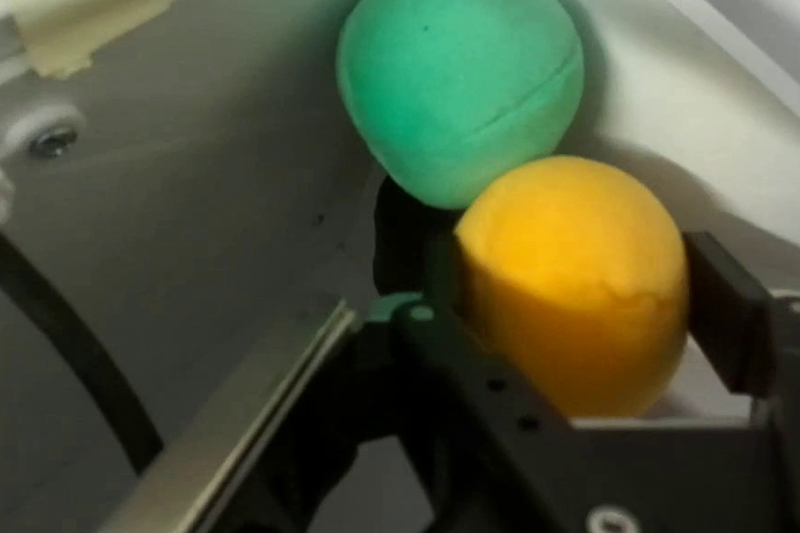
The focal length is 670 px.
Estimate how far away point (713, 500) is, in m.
0.083
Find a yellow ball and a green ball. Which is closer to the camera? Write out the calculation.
Yellow ball: at (574, 288), depth ≈ 13.6 cm
Green ball: at (460, 72), depth ≈ 15.7 cm
Comparison: 13.6 < 15.7
Closer: yellow ball
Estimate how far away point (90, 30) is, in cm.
11.5
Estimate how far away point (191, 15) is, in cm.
13.2
